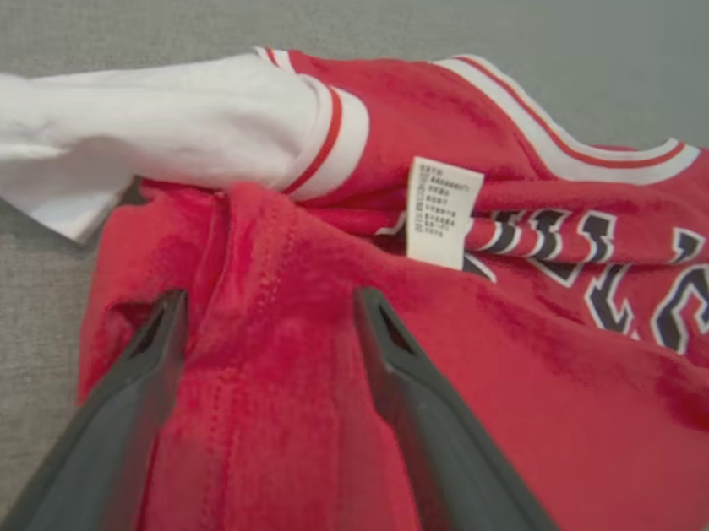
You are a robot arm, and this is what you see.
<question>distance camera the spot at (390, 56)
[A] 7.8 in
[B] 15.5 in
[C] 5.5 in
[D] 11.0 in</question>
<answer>A</answer>
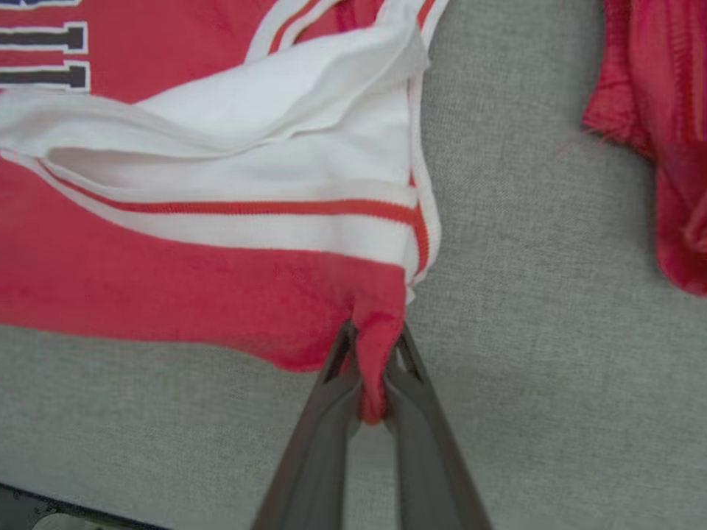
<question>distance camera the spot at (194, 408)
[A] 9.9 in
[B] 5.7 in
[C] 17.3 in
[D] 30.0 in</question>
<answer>B</answer>
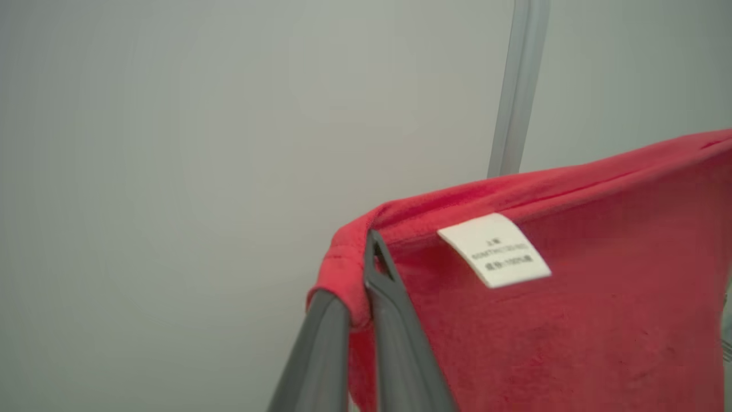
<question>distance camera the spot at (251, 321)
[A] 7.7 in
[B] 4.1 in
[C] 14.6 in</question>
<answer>C</answer>
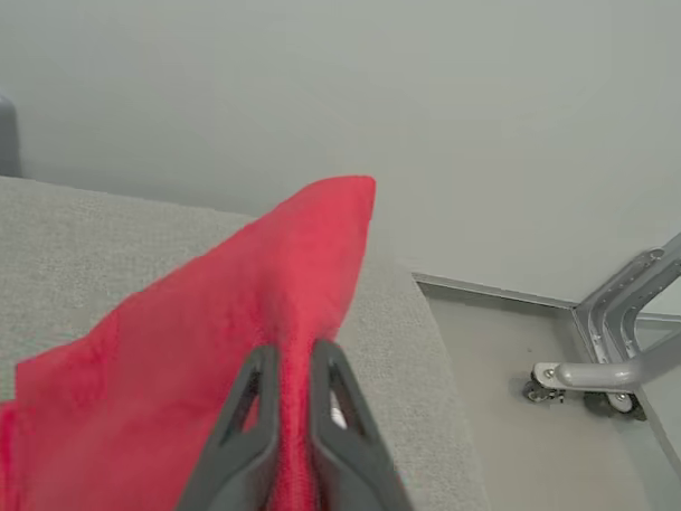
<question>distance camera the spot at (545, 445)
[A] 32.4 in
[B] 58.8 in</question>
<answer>A</answer>
